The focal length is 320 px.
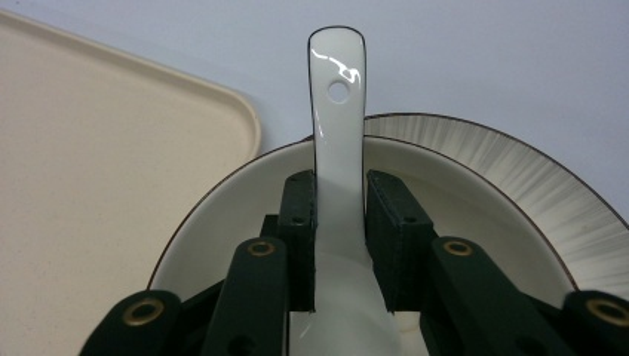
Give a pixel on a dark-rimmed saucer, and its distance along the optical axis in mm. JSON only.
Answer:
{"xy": [521, 169], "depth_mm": 146}

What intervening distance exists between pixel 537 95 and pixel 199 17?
0.736ft

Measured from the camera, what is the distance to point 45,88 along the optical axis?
20.2cm

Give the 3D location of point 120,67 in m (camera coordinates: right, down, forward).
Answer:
(-0.123, -0.070, 0.204)

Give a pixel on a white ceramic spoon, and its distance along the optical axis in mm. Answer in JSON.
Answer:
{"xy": [337, 111], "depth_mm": 82}

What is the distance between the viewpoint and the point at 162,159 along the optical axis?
0.18m

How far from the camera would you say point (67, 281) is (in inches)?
6.06

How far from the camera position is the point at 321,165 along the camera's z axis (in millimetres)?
84

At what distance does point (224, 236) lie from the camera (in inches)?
3.47

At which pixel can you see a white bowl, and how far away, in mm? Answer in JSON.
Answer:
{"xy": [224, 200], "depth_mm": 99}

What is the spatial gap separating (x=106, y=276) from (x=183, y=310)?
12.3cm

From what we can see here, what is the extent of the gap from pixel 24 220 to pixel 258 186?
15.7 centimetres

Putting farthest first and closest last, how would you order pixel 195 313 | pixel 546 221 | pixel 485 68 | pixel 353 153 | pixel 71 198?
pixel 485 68 > pixel 71 198 > pixel 546 221 > pixel 353 153 > pixel 195 313

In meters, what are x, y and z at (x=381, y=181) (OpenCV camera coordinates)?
(0.018, 0.001, 0.087)

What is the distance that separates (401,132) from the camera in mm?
148

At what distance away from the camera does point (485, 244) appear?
0.332ft

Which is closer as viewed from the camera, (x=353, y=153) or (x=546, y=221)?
(x=353, y=153)

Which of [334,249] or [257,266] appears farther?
[334,249]

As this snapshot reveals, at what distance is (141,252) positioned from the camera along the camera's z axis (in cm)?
15.8

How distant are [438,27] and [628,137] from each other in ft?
0.41
